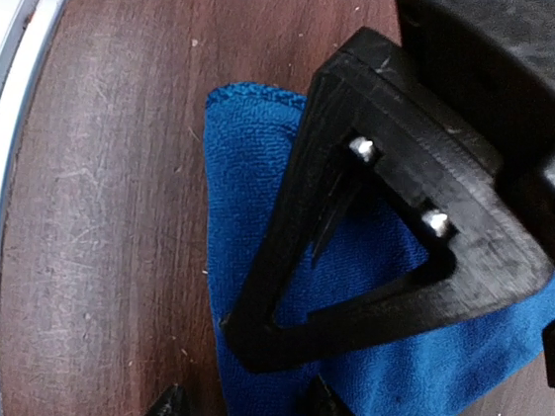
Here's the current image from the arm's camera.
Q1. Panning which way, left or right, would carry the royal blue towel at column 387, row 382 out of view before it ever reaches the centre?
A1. left

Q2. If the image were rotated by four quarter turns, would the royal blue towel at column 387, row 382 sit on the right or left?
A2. right

